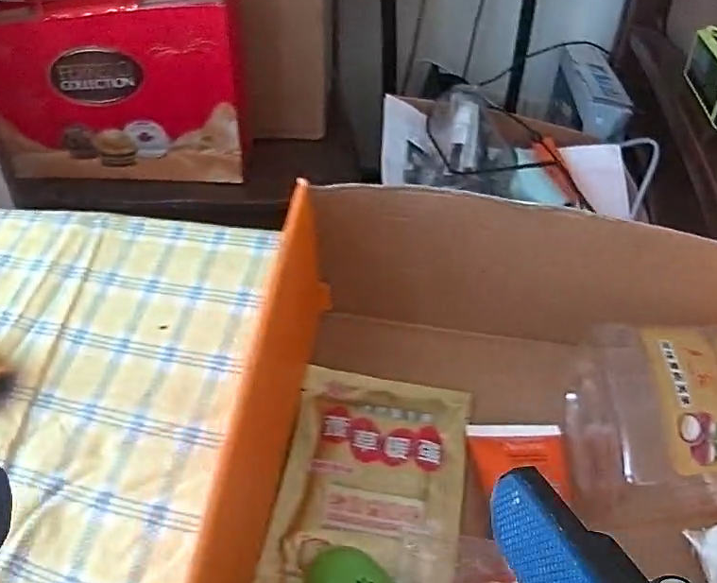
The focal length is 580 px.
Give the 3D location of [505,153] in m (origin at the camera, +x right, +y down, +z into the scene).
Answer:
(0.182, -0.164, 0.676)

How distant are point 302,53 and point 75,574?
60.9cm

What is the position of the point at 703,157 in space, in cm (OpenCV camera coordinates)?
(38.2, -14.2, 54.3)

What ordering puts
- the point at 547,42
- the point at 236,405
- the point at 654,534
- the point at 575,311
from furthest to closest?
1. the point at 547,42
2. the point at 575,311
3. the point at 654,534
4. the point at 236,405

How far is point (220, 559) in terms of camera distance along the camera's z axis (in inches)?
6.74

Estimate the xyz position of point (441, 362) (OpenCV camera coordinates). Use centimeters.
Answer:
(4.6, 3.8, 31.7)

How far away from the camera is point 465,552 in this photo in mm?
247

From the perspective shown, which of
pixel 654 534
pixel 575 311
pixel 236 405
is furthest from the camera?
pixel 575 311

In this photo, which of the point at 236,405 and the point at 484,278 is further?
the point at 484,278

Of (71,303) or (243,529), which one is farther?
(71,303)

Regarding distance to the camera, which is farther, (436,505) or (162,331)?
(162,331)

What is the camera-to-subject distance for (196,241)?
1.206 ft

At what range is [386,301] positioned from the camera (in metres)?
0.323

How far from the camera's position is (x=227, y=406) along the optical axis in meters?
0.292

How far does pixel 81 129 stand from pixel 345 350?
1.624 ft

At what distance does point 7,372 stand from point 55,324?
4.3 cm

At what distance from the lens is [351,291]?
0.321 m

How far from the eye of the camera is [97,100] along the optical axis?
59.2 centimetres

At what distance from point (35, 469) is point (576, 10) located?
1042 millimetres

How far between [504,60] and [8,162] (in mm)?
831

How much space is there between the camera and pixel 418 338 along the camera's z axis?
0.326m

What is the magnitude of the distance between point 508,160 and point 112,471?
56.7 cm

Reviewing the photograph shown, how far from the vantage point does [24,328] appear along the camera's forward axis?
12.19 inches
